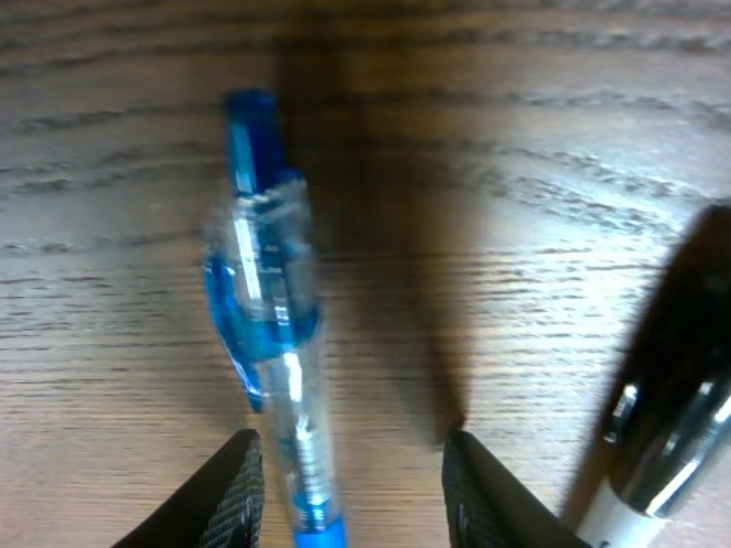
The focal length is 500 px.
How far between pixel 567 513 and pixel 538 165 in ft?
0.29

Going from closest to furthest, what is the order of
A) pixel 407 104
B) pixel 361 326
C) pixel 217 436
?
pixel 407 104
pixel 361 326
pixel 217 436

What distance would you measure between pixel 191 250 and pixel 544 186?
0.166ft

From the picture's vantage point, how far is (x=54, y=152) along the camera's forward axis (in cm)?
6.5

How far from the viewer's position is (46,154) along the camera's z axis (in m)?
0.07

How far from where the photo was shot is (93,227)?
0.07 metres

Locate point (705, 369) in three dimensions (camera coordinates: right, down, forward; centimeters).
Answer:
(4.8, 1.3, 7.0)

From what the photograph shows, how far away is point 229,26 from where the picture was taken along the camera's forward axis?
0.178ft

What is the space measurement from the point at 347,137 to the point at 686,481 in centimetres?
7.7

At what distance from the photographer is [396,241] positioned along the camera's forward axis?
2.78 inches

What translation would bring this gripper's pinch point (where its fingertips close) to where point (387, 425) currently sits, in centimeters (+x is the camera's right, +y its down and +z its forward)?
(0.7, -0.5, 0.2)

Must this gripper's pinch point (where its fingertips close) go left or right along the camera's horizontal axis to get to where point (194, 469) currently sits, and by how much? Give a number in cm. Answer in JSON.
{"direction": "left", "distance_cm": 3.7}

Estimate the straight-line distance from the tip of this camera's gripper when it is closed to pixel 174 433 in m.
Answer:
0.04

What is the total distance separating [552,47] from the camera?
0.05 meters

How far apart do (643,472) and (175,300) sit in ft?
0.27

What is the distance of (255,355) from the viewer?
7.9 centimetres

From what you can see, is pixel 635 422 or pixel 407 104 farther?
pixel 635 422

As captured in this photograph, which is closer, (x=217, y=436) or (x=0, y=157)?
(x=0, y=157)

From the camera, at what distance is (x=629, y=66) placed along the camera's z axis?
0.181 ft

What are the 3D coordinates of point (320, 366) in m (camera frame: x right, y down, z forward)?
(-0.008, 0.016, 0.086)

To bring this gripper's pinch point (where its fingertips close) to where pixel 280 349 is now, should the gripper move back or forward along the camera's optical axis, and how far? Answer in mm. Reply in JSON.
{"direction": "back", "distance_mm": 17}

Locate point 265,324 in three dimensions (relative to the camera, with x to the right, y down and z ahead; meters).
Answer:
(-0.015, 0.008, 0.074)

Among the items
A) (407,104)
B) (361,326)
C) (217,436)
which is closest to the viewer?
(407,104)

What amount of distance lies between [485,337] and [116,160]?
0.06m

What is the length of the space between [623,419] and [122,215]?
0.09 meters

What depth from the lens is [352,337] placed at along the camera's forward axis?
8.3 cm

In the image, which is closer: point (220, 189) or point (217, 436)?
point (220, 189)
